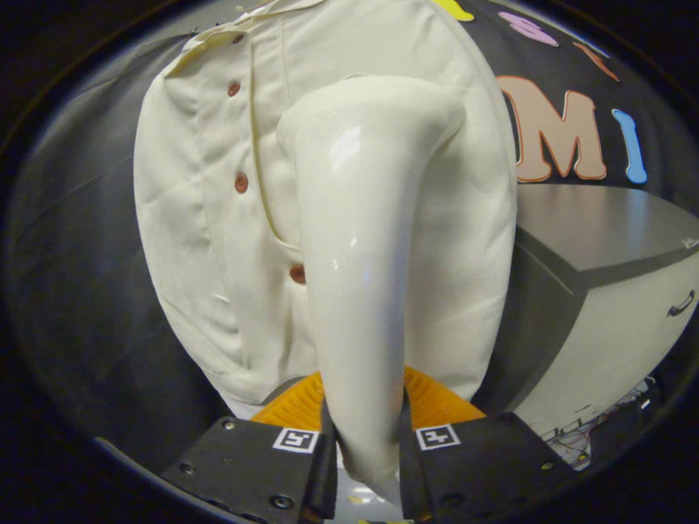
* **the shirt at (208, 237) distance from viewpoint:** 18.2cm
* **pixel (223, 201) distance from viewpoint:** 16.4cm
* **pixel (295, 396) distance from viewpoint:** 9.8cm
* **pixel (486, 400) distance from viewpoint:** 20.4cm
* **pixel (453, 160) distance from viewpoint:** 11.2cm
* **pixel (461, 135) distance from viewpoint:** 10.6cm
